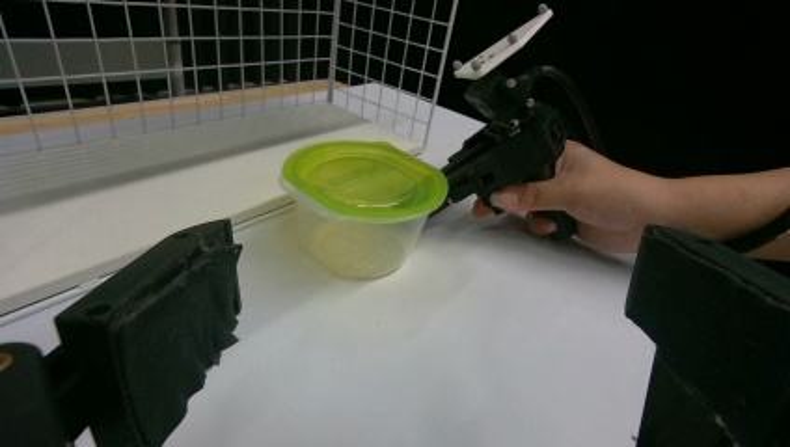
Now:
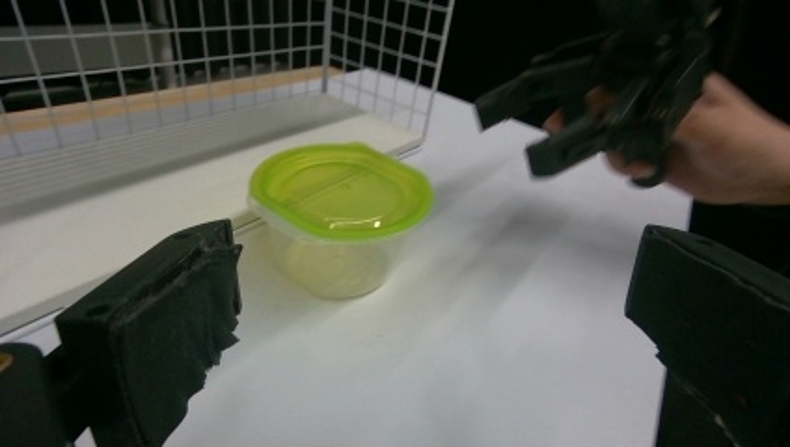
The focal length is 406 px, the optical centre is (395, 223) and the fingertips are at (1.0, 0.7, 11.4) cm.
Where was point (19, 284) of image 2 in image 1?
[39, 262]
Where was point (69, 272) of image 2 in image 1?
[86, 254]
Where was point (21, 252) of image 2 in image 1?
[41, 234]
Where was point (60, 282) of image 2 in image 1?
[79, 261]
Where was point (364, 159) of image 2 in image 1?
[384, 155]
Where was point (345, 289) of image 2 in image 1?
[364, 270]
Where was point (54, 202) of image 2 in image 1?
[73, 191]
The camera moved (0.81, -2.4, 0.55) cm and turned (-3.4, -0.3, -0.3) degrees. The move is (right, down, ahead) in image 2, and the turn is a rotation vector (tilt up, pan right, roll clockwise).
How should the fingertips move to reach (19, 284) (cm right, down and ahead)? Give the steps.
In image 1: (39, 262)
Lens distortion: small
With the camera's turn undone = (39, 262) rotated by (3.4, 0.3, 0.3) degrees = (44, 236)
Shift in y = 236 - 284 = -48 px
Pixels from centre = 236 - 223 = 13 px
Depth = (focal length × move down - pixels from centre × move ahead) / shift = (406 × (-2.4) - 13 × 0.55) / (-48) = (-974.4 - 7.15) / (-48) = -981.55 / (-48) = 20.4 cm
Right of the camera ≈ -19.1 cm
Down from the camera ≈ 3.1 cm
Offset = (right, down, depth) - fingertips = (-19.1, 3.1, 20.4) - (1.0, 0.7, 11.4) = (-20.1, 2.4, 9.0) cm
Between the fingers? no
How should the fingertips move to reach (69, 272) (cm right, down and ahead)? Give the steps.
In image 1: (86, 254)
Lens distortion: small
With the camera's turn undone = (86, 254) rotated by (3.4, 0.3, 0.3) degrees = (90, 228)
Shift in y = 228 - 272 = -44 px
Pixels from centre = 228 - 223 = 5 px
Depth = (focal length × move down - pixels from centre × move ahead) / shift = (406 × (-2.4) - 5 × 0.55) / (-44) = (-974.4 - 2.75) / (-44) = -977.15 / (-44) = 22.2 cm
Right of the camera ≈ -18.0 cm
Down from the camera ≈ 2.7 cm
Offset = (right, down, depth) - fingertips = (-18.0, 2.7, 22.2) - (1.0, 0.7, 11.4) = (-19.0, 2.0, 10.8) cm
Between the fingers? no
